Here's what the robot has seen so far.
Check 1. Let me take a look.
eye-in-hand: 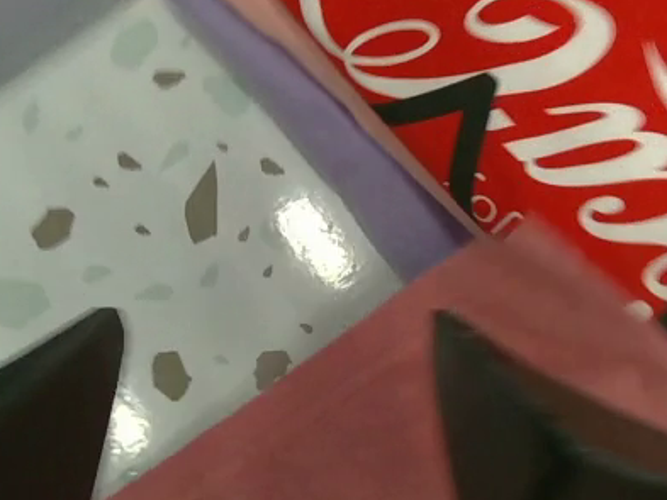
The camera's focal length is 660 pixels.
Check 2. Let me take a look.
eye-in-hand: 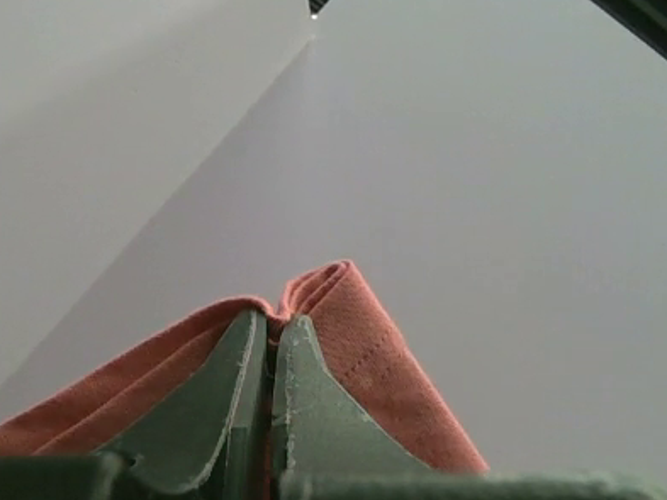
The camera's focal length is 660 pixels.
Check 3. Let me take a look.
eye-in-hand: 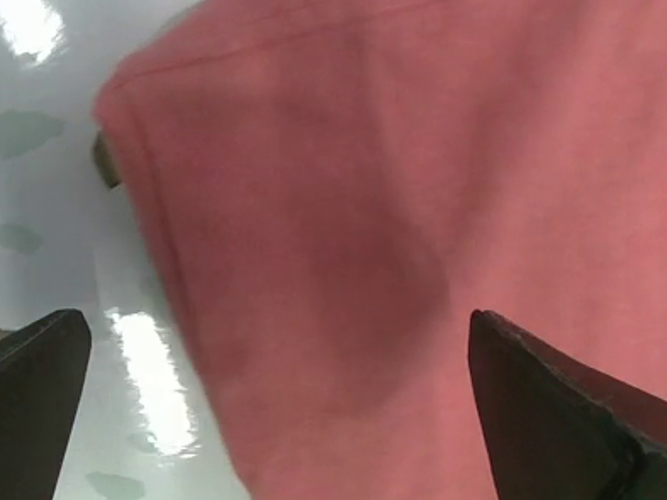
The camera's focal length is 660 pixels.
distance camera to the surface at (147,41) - 14 centimetres.
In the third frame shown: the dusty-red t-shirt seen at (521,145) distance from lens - 17 centimetres.
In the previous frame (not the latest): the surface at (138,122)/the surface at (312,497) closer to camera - The surface at (312,497).
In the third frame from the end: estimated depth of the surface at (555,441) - 8 centimetres.
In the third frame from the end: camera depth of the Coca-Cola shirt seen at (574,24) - 19 centimetres.
